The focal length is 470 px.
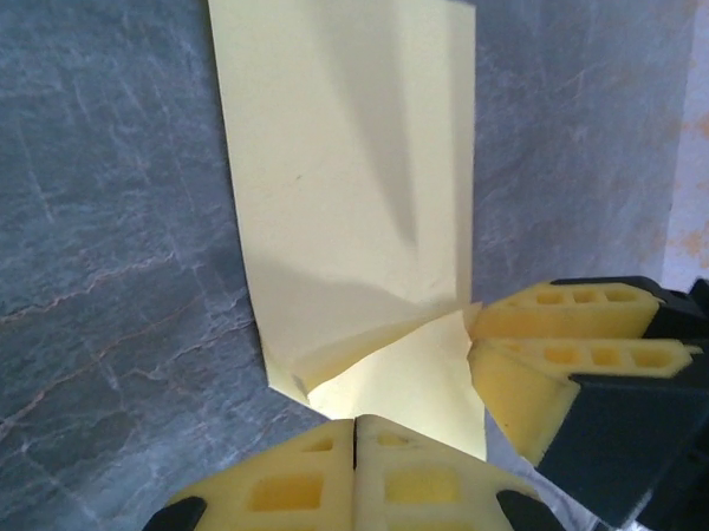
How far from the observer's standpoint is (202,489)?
0.206ft

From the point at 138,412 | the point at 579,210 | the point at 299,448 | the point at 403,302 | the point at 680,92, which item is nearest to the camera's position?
the point at 299,448

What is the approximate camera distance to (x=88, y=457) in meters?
0.087

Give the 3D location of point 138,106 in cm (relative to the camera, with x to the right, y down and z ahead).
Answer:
(-4.0, -3.0, 8.6)

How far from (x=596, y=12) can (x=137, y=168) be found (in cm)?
28.2

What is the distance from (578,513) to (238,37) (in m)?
0.451

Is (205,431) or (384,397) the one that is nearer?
(205,431)

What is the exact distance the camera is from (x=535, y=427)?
0.137 metres

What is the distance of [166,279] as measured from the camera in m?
0.094

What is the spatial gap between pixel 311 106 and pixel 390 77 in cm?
3.4

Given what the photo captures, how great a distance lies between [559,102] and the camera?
23.9 centimetres

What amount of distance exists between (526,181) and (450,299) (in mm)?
80

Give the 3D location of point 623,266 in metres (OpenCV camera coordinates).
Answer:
(0.227, 0.001, 0.388)

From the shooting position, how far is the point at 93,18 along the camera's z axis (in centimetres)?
7.9

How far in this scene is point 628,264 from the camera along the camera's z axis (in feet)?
1.323

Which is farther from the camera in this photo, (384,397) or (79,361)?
(384,397)

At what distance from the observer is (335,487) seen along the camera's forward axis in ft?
0.200

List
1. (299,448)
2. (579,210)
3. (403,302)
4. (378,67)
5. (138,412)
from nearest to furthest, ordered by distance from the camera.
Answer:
(299,448), (138,412), (378,67), (403,302), (579,210)

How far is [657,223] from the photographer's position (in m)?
0.483

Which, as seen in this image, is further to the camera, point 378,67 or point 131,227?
point 378,67

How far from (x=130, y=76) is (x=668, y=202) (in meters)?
0.586

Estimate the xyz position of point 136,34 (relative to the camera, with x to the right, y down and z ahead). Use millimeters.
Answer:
(-40, -42, 84)

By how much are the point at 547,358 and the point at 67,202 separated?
13.5cm
